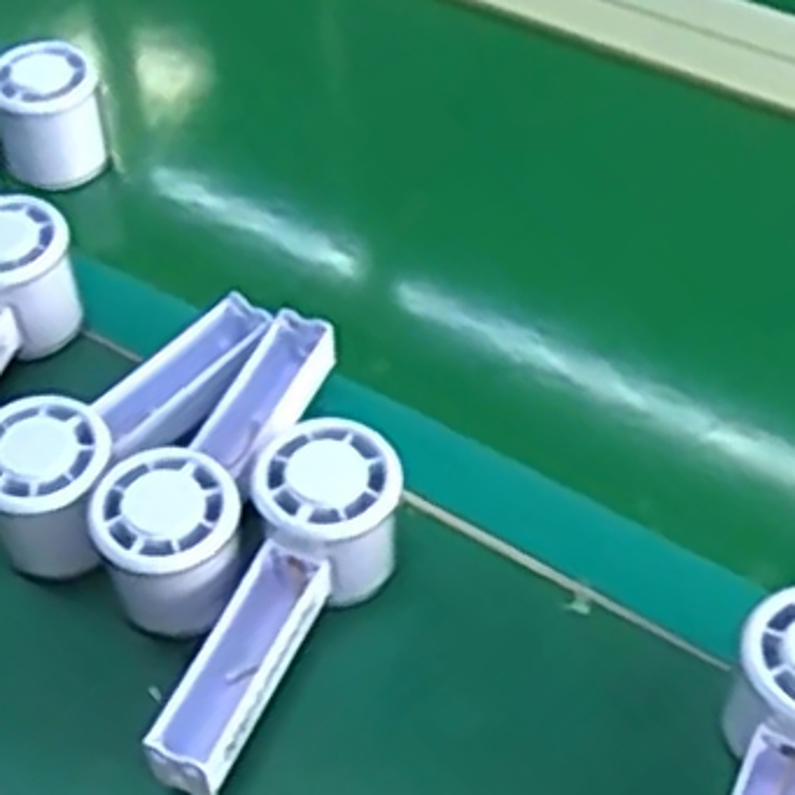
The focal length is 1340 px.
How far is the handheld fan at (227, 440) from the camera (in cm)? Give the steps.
Edges: (296, 311), (147, 633)
True size ~ 15.0 cm
Size in the image = sqrt((296 - 147)**2 + (633 - 311)**2) = 355 px
Distance = focal length * true size / size in the image = 1340 * 15.0 / 355 = 56.6 cm
